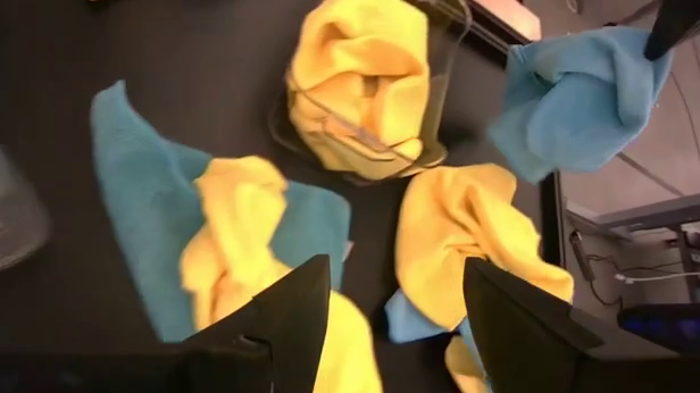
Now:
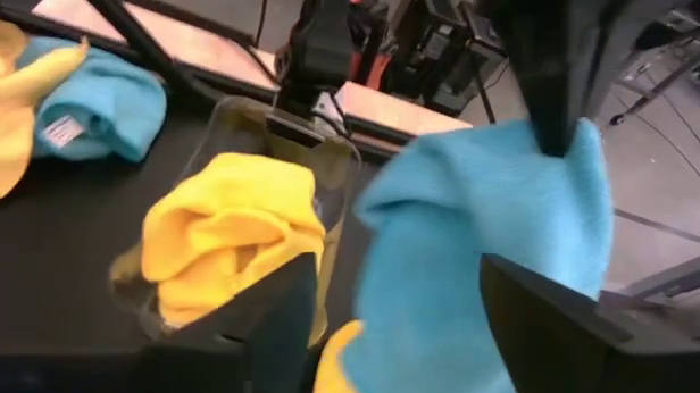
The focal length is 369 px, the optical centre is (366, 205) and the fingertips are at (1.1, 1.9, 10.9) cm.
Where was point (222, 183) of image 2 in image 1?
[367, 8]
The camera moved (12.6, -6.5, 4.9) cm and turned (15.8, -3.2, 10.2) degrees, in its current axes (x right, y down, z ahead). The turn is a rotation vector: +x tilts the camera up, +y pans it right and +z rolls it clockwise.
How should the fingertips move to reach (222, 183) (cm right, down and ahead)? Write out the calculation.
In image 1: (367, 8)
Lens distortion: small
Without the rotation = (367, 8) rotated by (-15.8, 3.2, -10.2) degrees = (364, 125)
Disparity in x = 364 - 222 = 142 px
Pixels from centre = 364 - 366 = -2 px
Depth = (focal length · move right - pixels from centre · move ahead) / disparity = (369 · 12.6 - (-2) · 4.9) / 142 = (4649.4 - (-9.8)) / 142 = 4659.2 / 142 = 32.8 cm
Right of the camera = (x - centre x) · depth / focal length = (222 - 366) · 32.8 / 369 = -12.8 cm
Down from the camera = (y - centre y) · depth / focal length = (183 - 205) · 32.8 / 369 = -2.0 cm
Offset = (right, down, depth) - fingertips = (-12.8, -2.0, 32.8) - (1.1, 1.9, 10.9) = (-13.9, -3.9, 21.9) cm
Between the fingers? no
